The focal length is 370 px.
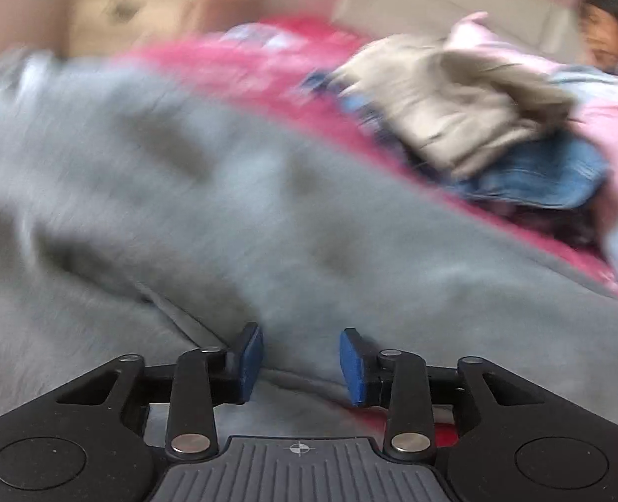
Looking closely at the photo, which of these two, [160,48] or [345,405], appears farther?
[160,48]

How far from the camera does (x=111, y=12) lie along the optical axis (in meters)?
0.819

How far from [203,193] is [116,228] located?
0.059m

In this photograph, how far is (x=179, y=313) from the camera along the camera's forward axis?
0.147 metres

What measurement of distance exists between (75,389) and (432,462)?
79 millimetres

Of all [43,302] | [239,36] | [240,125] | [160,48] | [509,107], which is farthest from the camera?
[239,36]

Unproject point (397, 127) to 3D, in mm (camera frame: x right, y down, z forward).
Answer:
(89, -123, 355)

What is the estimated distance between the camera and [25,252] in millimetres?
133

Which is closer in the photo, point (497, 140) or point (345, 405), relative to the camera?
point (345, 405)

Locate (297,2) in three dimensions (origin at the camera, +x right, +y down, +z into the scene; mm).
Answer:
(-35, -815, 1036)

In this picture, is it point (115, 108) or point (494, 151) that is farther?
point (494, 151)

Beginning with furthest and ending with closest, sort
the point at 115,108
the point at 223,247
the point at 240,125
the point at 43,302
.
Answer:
the point at 240,125 → the point at 115,108 → the point at 223,247 → the point at 43,302

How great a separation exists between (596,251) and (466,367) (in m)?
0.423

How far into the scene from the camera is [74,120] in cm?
20.0

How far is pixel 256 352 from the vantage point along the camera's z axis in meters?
0.117

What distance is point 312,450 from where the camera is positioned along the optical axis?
2.43 inches

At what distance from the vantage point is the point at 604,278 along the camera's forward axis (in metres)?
0.333

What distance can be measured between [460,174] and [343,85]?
0.534 feet

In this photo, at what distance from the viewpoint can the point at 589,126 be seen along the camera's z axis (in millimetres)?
405

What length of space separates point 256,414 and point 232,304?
51 millimetres

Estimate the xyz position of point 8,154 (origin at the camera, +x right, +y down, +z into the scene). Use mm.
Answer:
(-184, -59, 168)

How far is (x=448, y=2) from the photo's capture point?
85.4 centimetres

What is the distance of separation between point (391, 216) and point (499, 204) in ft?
0.494
